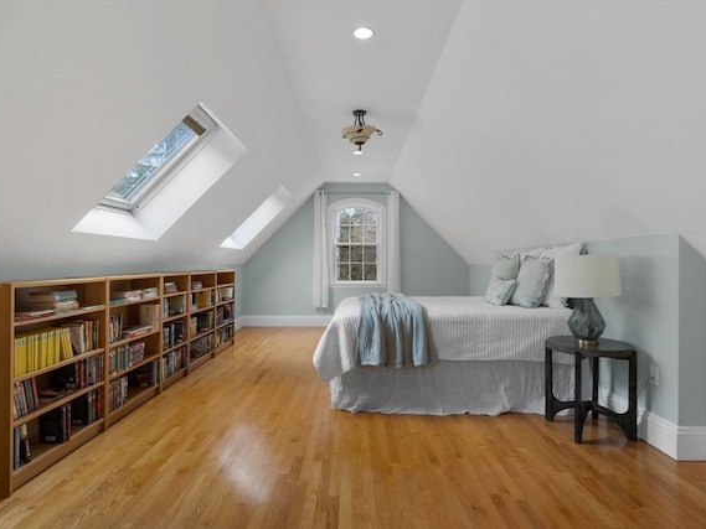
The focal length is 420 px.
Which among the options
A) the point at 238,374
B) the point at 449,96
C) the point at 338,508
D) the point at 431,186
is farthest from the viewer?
the point at 431,186

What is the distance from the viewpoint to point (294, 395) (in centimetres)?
344

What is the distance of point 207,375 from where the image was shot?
13.4 ft

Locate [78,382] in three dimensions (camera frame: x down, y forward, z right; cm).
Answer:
(72, 261, -167)

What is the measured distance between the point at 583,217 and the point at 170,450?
10.1 ft

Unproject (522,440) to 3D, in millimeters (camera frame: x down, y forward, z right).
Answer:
(1076, 2571, 1039)

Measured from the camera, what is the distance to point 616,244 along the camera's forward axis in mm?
2859

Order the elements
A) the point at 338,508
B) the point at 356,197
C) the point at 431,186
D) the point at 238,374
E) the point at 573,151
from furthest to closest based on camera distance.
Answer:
the point at 356,197, the point at 431,186, the point at 238,374, the point at 573,151, the point at 338,508

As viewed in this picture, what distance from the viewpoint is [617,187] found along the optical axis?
2395mm

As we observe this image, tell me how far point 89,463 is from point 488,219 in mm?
3966

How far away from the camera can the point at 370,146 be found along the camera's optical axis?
470 cm

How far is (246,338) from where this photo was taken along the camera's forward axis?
589 centimetres

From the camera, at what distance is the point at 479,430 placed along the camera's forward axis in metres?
2.75

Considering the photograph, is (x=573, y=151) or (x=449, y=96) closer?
(x=573, y=151)

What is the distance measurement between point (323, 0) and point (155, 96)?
3.16 feet

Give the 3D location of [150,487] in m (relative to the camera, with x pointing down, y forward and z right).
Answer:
(1.07, 2.06, -0.97)

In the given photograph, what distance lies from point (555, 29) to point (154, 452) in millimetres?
2974

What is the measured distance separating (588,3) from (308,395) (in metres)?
3.03

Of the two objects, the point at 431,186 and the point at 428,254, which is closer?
the point at 431,186

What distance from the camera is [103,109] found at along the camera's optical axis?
6.45ft

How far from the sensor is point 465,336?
10.0 feet

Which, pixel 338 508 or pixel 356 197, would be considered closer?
pixel 338 508

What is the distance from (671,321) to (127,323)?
13.1 ft
